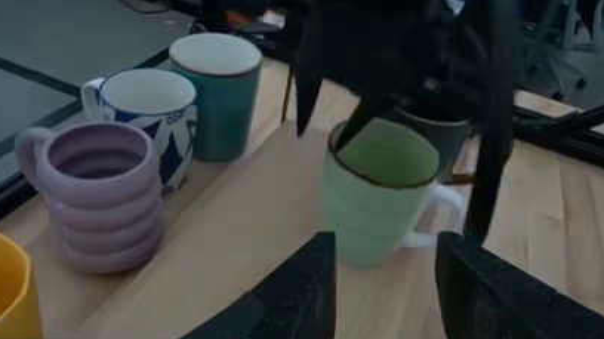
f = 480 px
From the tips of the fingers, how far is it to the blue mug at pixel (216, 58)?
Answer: I'd put it at 42.6cm.
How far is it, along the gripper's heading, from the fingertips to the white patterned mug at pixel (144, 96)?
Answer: About 32.9cm along the axis.
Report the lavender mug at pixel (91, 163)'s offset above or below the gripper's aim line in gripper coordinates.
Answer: It's 6.9cm down in the gripper's frame.
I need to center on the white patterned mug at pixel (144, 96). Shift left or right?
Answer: I'm going with left.
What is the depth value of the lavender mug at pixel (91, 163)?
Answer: Around 38.9cm.
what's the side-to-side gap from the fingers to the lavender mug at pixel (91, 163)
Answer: It comes to 22.2cm to the left.
